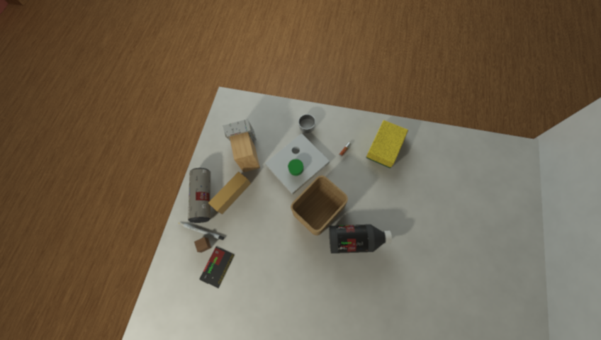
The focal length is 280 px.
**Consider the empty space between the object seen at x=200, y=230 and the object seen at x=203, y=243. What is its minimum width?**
about 0.6 cm

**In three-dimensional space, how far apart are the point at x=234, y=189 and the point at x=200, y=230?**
about 13.4 cm

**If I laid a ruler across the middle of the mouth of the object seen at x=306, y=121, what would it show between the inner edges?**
about 4.5 cm

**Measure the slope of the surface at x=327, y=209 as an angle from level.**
about 0°

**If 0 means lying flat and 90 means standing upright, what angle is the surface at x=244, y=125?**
about 13°

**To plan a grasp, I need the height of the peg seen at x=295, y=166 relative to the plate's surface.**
about 2.0 cm

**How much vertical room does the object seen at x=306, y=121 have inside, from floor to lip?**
about 2.2 cm

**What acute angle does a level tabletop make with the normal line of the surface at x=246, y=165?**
about 0°

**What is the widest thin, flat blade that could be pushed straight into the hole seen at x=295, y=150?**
about 2.2 cm

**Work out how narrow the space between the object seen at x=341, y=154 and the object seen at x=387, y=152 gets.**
about 5.0 cm

